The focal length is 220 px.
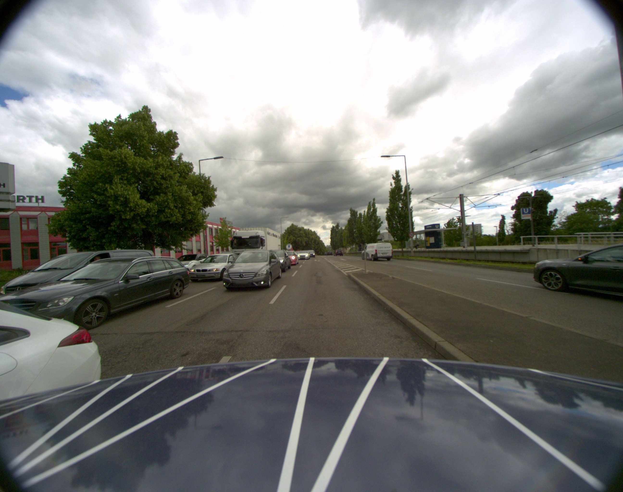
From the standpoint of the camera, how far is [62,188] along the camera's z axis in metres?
14.7

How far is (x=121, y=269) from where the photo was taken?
5804 mm

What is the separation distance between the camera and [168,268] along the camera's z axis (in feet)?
24.3

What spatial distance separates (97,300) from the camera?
4.70 m

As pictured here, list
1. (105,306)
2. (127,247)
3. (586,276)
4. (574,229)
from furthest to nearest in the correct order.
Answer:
(574,229) > (127,247) > (586,276) > (105,306)

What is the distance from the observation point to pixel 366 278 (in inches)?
401

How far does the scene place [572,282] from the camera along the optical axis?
580 cm

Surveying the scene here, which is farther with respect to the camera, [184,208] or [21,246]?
[21,246]

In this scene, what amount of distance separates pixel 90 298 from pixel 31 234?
33825 millimetres

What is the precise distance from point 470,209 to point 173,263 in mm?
30161

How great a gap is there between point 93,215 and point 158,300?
10585 mm

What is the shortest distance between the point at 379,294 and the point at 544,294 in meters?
4.93

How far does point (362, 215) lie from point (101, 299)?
41.0 meters

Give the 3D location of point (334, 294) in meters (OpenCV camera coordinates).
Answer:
(0.77, 1.62, 7.74)

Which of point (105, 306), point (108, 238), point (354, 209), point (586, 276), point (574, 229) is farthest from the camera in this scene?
point (354, 209)

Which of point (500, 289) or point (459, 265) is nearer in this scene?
point (500, 289)

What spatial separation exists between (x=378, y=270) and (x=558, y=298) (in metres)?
8.59

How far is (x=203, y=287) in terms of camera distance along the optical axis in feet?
33.7

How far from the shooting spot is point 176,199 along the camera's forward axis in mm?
14621

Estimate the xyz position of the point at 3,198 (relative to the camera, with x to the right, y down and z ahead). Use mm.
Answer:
(-21540, -3511, 15243)

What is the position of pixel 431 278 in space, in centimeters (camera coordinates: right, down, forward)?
(565, 143, 1038)

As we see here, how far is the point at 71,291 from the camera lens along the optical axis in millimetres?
4732

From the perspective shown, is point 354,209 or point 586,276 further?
point 354,209
